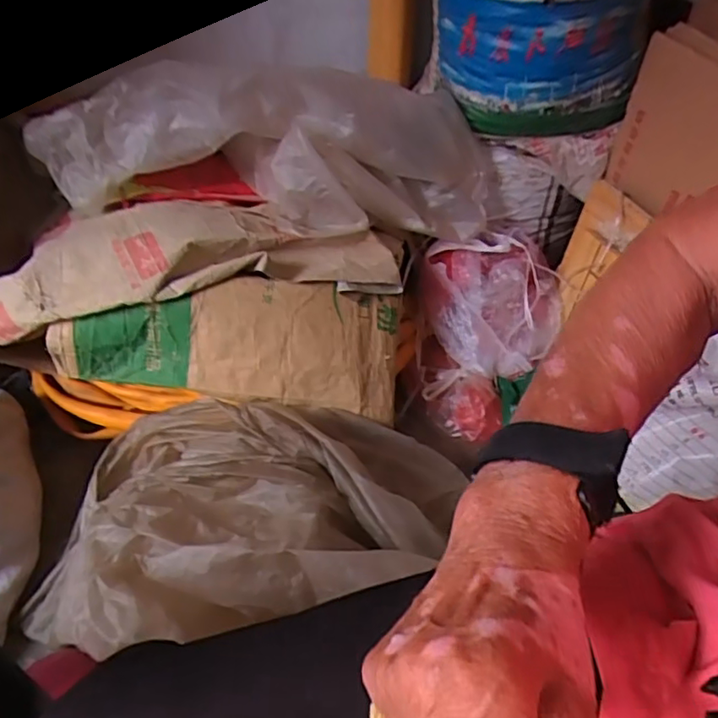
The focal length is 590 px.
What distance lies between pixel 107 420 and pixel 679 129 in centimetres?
99.1

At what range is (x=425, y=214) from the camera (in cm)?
97.7

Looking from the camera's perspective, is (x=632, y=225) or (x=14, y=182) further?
(x=14, y=182)

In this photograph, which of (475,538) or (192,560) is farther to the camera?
(192,560)

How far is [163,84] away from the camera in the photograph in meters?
0.898

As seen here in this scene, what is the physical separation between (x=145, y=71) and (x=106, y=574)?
765 mm

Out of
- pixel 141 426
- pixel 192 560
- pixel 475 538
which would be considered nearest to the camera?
pixel 475 538

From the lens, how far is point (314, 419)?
0.866 m

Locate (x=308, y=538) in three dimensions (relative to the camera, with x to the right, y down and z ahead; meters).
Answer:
(-0.061, 0.217, 0.714)

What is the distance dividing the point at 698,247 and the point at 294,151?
69.2 cm

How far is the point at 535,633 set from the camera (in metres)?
0.193

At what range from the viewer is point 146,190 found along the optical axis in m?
0.948

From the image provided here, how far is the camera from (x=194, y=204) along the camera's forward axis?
955 millimetres

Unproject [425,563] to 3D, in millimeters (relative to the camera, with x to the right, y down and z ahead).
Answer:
(71, 218, 628)

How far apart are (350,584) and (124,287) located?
51.4 centimetres

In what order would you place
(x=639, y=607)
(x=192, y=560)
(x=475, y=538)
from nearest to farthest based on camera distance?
(x=475, y=538)
(x=639, y=607)
(x=192, y=560)

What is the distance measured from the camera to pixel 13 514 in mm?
860

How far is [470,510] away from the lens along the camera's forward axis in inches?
10.14

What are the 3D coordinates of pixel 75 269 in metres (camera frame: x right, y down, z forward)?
(-0.411, -0.129, 0.855)

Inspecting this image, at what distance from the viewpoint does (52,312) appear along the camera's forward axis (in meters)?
0.830

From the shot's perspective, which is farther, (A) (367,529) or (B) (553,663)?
(A) (367,529)

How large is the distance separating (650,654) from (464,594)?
137 millimetres

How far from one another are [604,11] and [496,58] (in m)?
0.156
